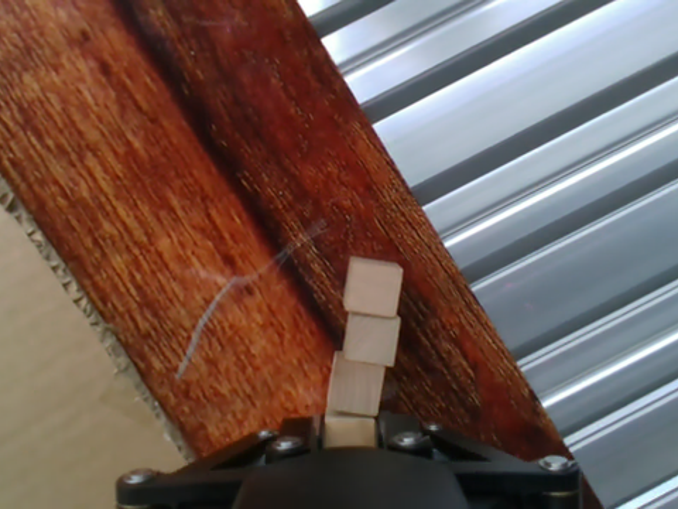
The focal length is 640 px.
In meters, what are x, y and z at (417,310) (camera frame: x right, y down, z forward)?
(0.033, 0.023, 0.265)

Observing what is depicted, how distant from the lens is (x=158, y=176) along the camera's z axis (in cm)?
25.9

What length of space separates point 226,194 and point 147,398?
88 mm

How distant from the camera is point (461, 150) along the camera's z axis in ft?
0.859

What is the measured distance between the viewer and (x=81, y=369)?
25.7cm

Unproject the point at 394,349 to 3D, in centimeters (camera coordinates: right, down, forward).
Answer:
(2.2, 3.7, 24.7)

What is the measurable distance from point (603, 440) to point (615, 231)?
8.9 cm

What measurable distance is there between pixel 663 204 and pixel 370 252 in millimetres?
125

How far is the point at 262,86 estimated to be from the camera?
0.846ft

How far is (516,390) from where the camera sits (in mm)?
268

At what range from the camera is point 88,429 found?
25.8cm

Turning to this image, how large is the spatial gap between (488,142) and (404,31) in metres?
0.056

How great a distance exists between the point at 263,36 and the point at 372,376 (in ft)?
0.466

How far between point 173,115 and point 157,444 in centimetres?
13.2

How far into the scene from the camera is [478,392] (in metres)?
0.267

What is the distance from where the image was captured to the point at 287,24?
0.257 m

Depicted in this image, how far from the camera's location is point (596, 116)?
26.2 cm

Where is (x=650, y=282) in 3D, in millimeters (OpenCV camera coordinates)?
(132, 12, 267)
